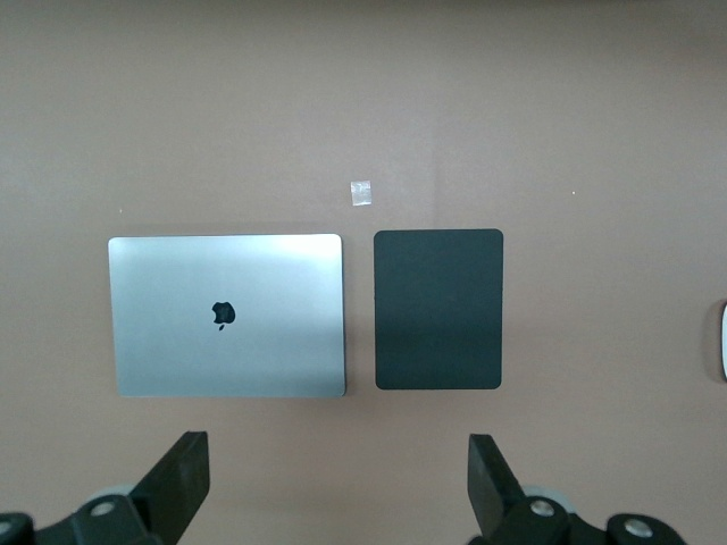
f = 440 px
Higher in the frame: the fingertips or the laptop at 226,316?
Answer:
the laptop at 226,316
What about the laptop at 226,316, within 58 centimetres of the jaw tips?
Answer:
yes
